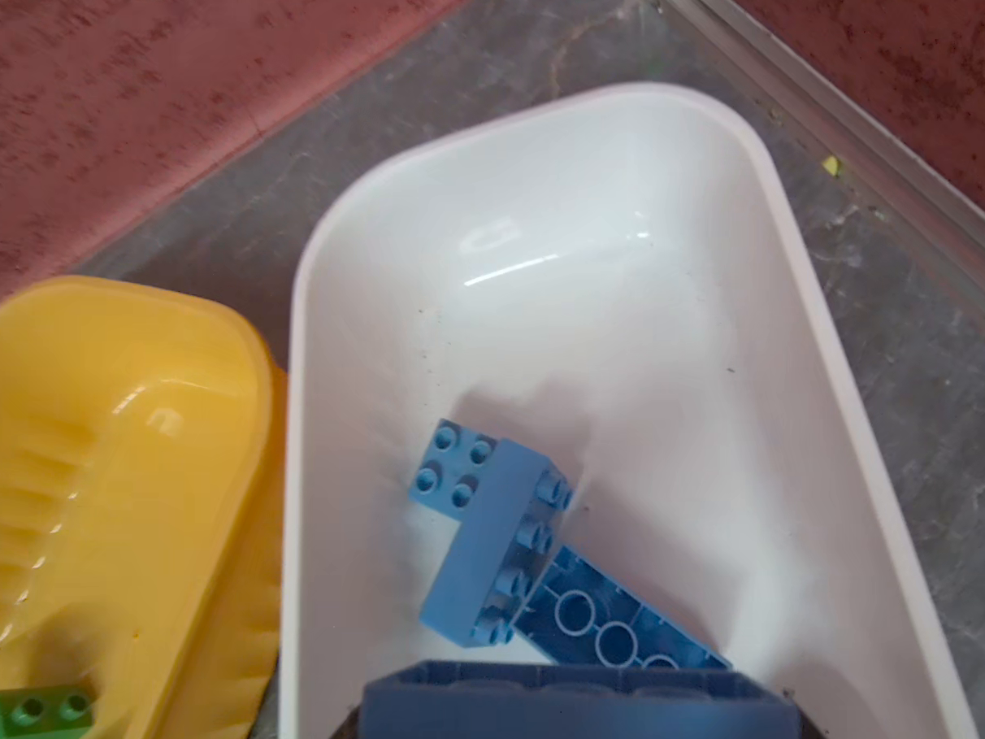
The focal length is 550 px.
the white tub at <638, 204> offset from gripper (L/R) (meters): right by 0.033
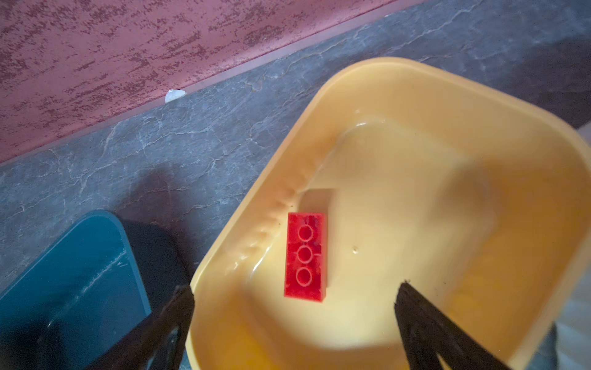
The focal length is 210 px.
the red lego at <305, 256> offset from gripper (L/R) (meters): right by 0.013
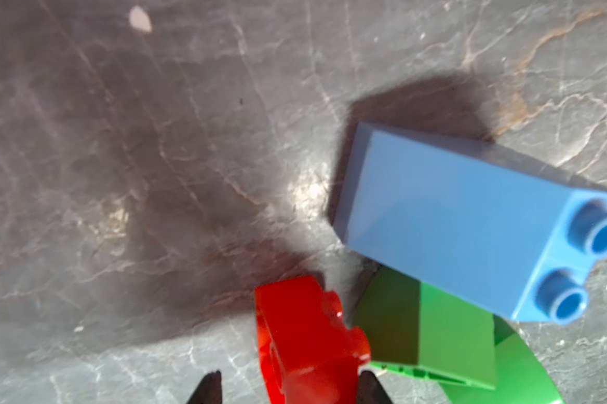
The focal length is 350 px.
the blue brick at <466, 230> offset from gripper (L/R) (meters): right by 0.043
